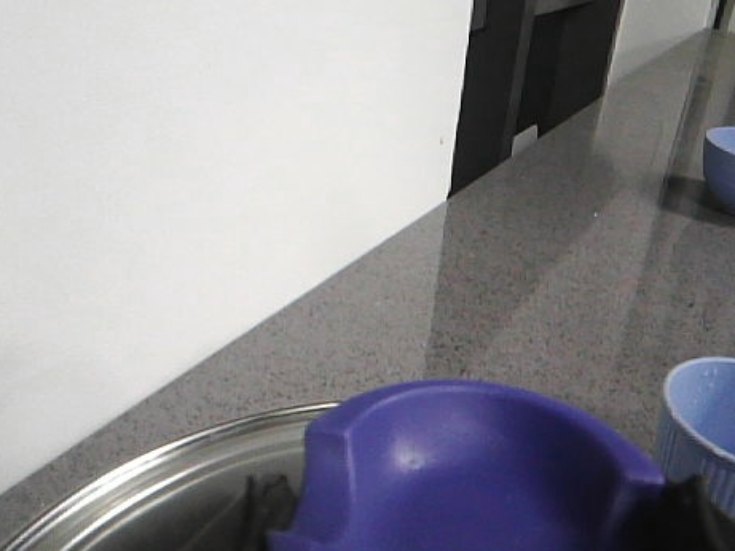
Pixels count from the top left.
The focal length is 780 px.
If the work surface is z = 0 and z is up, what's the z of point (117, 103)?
approximately 16.5 centimetres
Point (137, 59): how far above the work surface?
approximately 18.2 centimetres
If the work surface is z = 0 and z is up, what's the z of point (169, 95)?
approximately 16.3 centimetres
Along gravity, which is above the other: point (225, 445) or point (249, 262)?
point (225, 445)
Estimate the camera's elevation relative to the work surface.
approximately 28.1 centimetres
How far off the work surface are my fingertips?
approximately 19.6 centimetres
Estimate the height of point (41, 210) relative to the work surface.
approximately 12.7 centimetres
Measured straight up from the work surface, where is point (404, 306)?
approximately 0.0 centimetres
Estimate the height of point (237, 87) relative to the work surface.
approximately 15.9 centimetres
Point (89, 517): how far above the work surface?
approximately 10.8 centimetres
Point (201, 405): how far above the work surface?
approximately 0.0 centimetres
